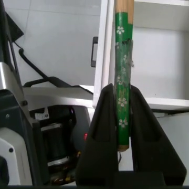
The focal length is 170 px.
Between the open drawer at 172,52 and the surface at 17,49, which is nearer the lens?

The open drawer at 172,52

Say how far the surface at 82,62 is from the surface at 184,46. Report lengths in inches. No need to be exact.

Approx. 22 in

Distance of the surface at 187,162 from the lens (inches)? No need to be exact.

Approx. 17 in

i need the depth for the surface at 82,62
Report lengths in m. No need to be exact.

Approx. 0.99 m

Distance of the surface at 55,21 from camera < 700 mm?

Nope

